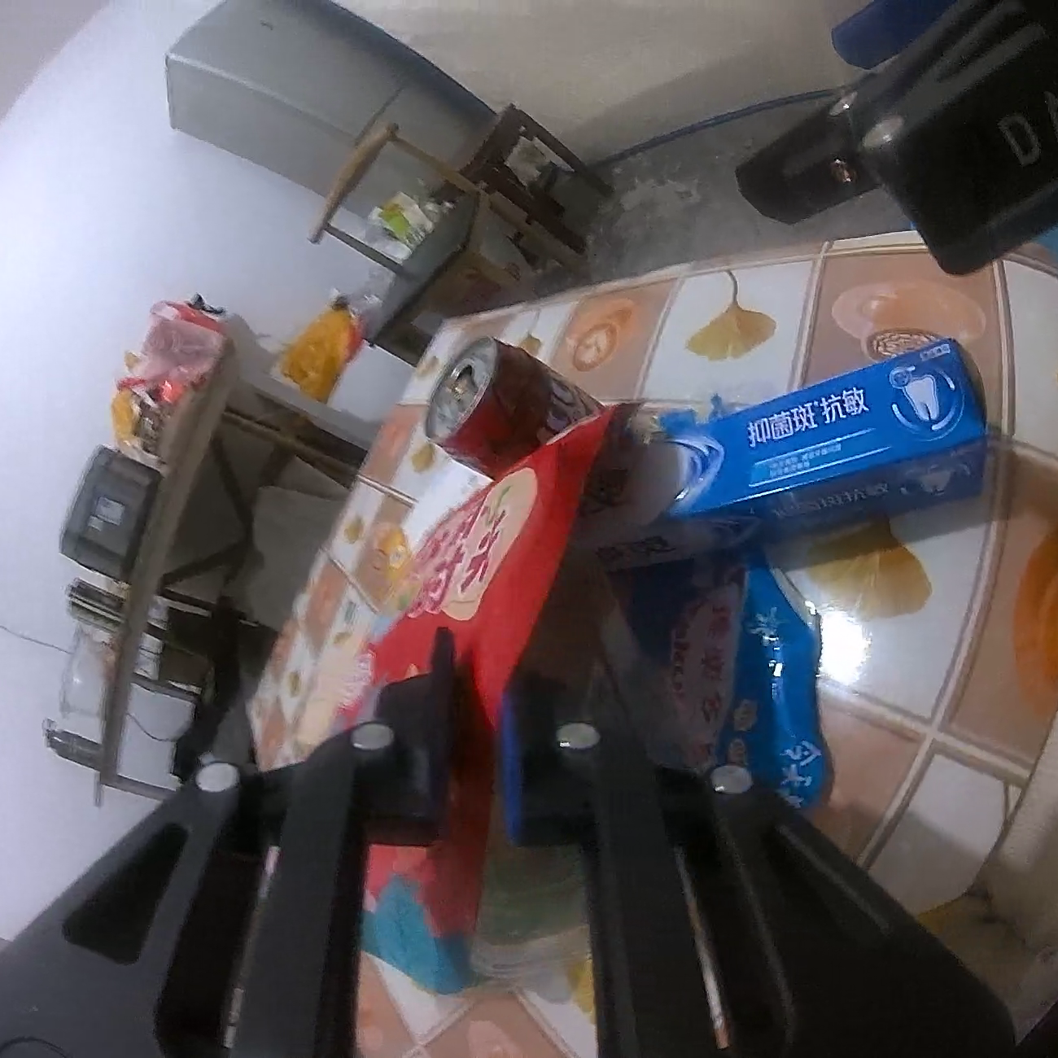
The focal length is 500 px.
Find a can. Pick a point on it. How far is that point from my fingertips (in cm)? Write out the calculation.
Where the fingertips would meet: at (476, 649), depth ≈ 13.1 cm
Can: at (500, 402), depth ≈ 21.6 cm
Ahead = object depth - fingertip depth = 21.6 - 13.1 = 8.5 cm
Right of the fingertips ≈ 1.0 cm
Down from the fingertips ≈ -8.6 cm
Total distance = √(ahead² + right² + down²) = √(8.5² + 1.0² + (-8.6)²) = 12.1 cm
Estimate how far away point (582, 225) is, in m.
1.40
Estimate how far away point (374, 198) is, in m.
1.77
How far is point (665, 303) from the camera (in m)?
0.27
